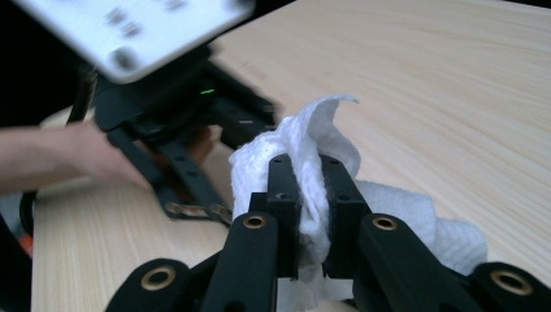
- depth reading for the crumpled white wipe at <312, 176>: 8.6 cm
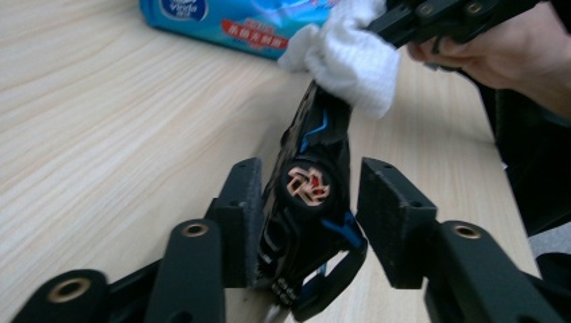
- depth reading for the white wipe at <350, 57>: 13.7 cm
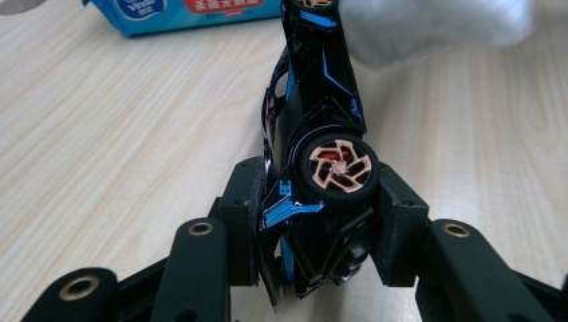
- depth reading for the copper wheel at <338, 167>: 8.2 cm
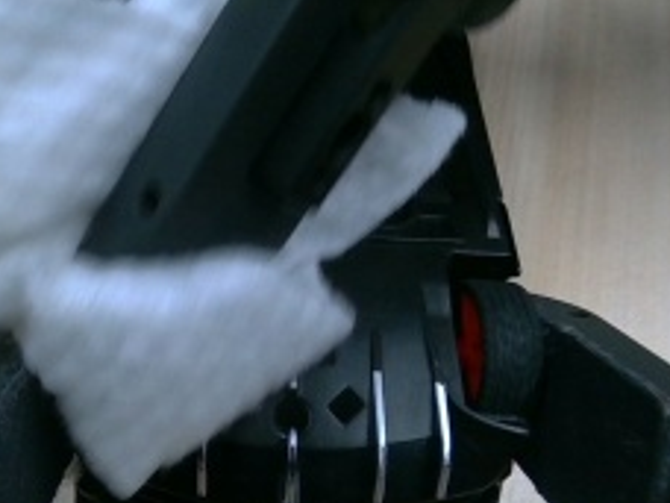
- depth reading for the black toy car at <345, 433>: 7.6 cm
